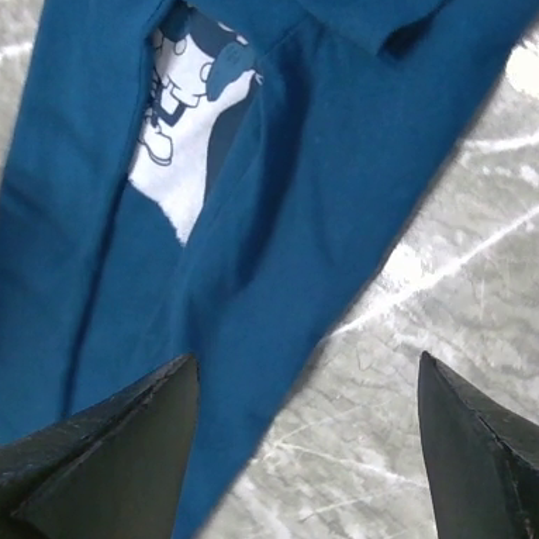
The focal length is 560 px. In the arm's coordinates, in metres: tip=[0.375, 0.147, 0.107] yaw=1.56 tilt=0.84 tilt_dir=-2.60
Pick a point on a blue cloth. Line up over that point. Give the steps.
Blue cloth: at (380, 56)
Going straight down, the gripper lands at: (429, 308)
Offset right in the picture ≈ -0.019 m
Offset up in the picture ≈ 0.099 m
Picture right, in the arm's axes = (cos(yaw), sin(yaw)) = (cos(1.56), sin(1.56)) = (0.011, 1.000)
Picture up, in the arm's axes = (-sin(yaw), cos(yaw)) = (-1.000, 0.011)
Move = offset right × picture right + offset up × picture up = -0.019 × (0.011, 1.000) + 0.099 × (-1.000, 0.011) = (-0.099, -0.018) m
New position = tip + move = (0.375, 0.147) + (-0.099, -0.018) = (0.276, 0.129) m
Distance to move = √((-0.099)² + (-0.018)²) = 0.101 m
Lined up already (within 0.02 m)? 0.101 ≥ 0.02, so no
